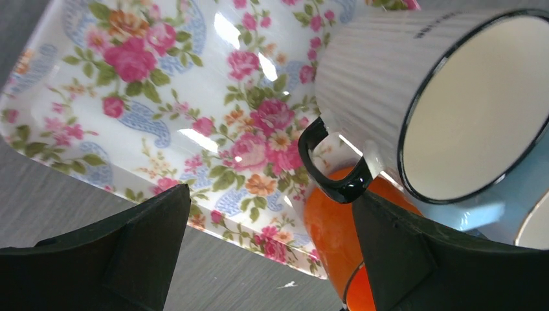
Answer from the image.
**Question:** The gripper needs to line up with the orange mug at [328, 215]; what side-to-side move does that take (cm)? Leave out the unit. Use signs: + is left.
**Answer:** -4.2

**Question:** how much to nudge the hand left or right for the floral tray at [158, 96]
(Unit: cm) Leave out the unit. Use signs: + is left.
**Answer:** 6.8

**Question:** What's the straight-line gap from fingertip to the white mug at [433, 77] (cm)? Leave out the unit.
**Answer:** 9.0

**Question:** What distance along the pointing axis separates the jaws from the floral tray (cm)? Leave out the unit.
**Answer:** 5.6

**Question:** How far should I advance the hand so its fingertips are level with the orange mug at [328, 215] (cm)? Leave out the unit.
**Answer:** 1.7

